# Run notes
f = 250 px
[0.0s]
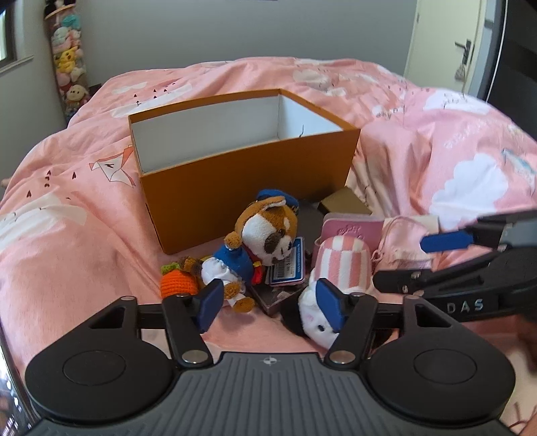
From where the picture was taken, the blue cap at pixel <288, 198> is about 10 inches away.
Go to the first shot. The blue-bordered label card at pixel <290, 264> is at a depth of 11 inches.
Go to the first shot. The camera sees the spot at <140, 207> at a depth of 13 inches.
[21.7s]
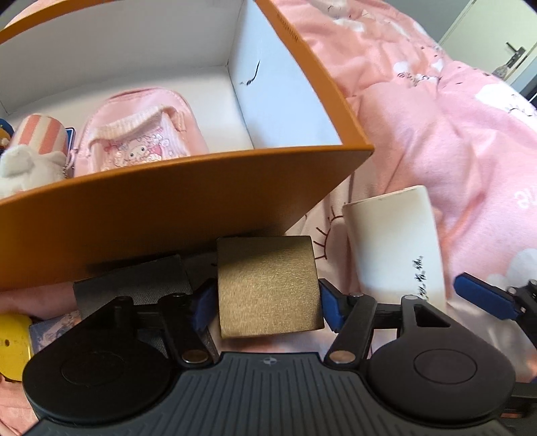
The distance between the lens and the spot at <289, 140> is 7 inches.
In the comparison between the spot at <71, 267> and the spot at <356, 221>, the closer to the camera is the spot at <71, 267>.
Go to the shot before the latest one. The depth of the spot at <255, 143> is 20 inches.
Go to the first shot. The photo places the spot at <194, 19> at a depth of 55 inches.
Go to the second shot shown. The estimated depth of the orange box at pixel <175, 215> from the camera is 4 inches.
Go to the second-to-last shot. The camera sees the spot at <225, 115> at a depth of 17 inches.
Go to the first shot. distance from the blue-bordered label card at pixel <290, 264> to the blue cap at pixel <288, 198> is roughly 3 inches
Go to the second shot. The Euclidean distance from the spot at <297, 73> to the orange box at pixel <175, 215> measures 5 inches.
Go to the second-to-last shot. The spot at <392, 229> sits 11 inches from the camera.
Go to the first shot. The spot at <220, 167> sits 10 inches from the camera.
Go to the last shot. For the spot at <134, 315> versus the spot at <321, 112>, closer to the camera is the spot at <134, 315>.
